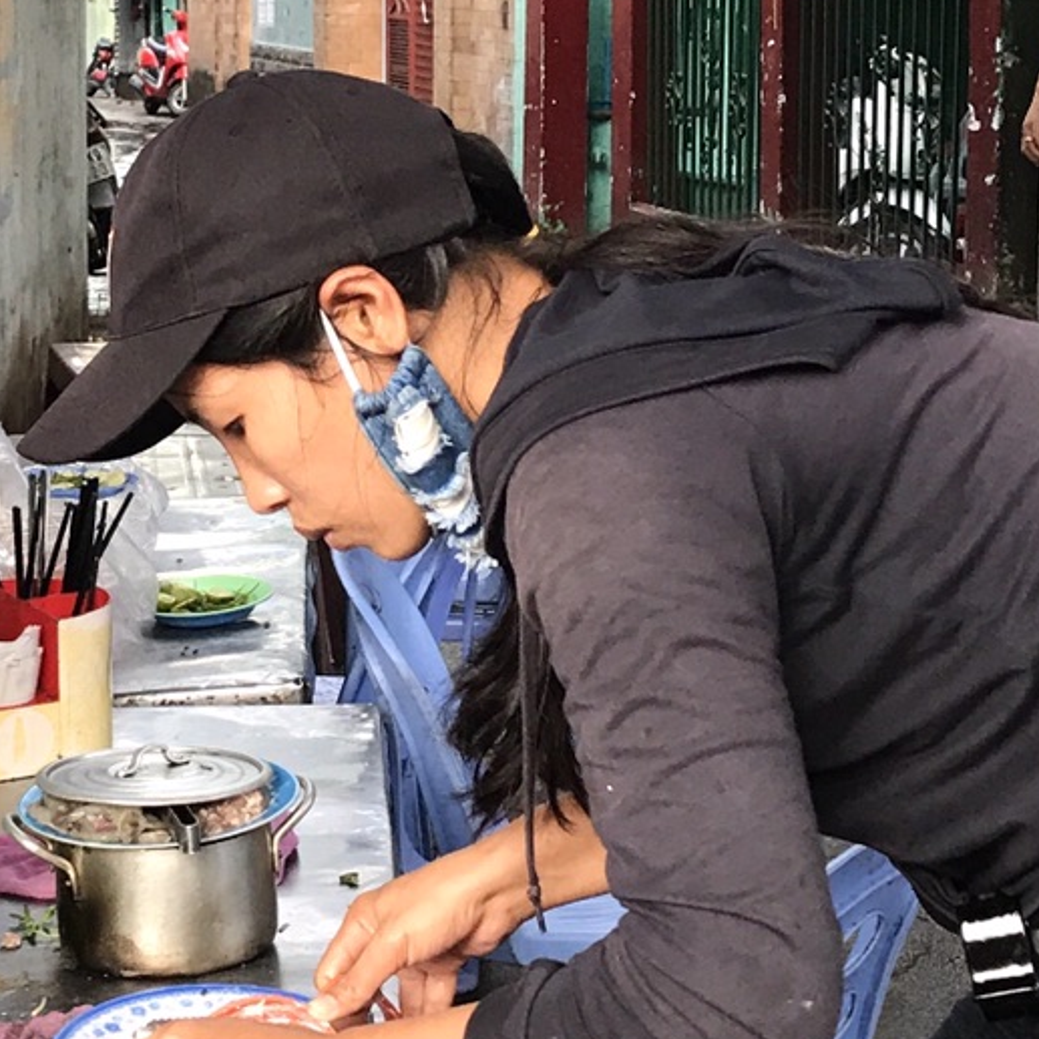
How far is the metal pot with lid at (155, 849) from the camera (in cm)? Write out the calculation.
Endpoints: (9, 819), (290, 819)
Actual size ~ 29.8 cm
Size in the image = 290 - 9 = 281 px
Focal length ~ 2610 px
Distance = focal length * actual size / size in the image = 2610 * 29.8 / 281 = 276.8 cm
